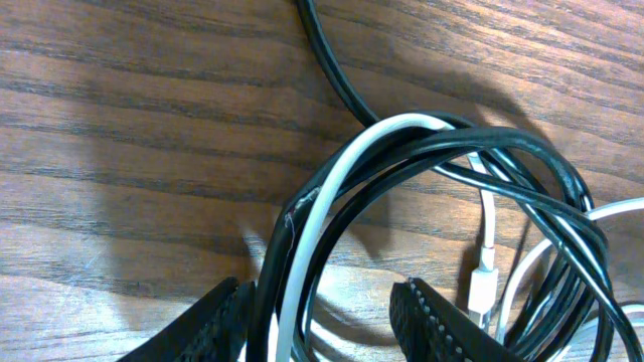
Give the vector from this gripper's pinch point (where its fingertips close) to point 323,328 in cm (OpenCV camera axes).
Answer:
(0.1, 1.6, 1.5)

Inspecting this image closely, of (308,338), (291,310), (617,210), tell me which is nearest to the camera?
(291,310)

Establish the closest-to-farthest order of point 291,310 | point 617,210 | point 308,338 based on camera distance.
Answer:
point 291,310 → point 308,338 → point 617,210

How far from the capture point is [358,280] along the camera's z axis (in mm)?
110

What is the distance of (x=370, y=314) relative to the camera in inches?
4.51

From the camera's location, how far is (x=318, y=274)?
9.3 centimetres

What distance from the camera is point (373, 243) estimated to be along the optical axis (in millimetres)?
108

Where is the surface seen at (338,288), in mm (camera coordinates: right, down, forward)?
(5, 35, 108)

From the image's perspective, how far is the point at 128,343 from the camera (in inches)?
3.72

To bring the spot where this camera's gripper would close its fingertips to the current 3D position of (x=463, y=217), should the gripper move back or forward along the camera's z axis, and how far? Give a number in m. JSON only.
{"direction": "forward", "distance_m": 0.020}

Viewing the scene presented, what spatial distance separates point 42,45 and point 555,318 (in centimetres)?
17.5

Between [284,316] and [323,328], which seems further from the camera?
[323,328]

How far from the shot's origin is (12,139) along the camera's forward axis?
7.6cm

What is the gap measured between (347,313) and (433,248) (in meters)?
0.037

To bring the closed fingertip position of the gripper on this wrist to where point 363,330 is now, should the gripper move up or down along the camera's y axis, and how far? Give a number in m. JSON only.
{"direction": "down", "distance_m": 0.019}

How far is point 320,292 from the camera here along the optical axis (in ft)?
0.350

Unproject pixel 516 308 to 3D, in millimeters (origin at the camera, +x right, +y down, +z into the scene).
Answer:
(78, 51, 130)

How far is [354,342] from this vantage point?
0.379 ft

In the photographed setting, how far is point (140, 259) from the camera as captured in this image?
9.0 cm

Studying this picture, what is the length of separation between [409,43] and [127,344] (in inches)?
4.75

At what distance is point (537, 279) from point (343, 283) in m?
0.082

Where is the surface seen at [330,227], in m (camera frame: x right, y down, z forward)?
(0.002, 0.013, 0.091)

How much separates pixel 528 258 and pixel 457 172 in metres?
0.057

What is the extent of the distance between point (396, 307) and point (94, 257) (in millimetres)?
86

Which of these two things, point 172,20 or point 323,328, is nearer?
point 172,20

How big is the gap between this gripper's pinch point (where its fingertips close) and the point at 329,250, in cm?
1.5
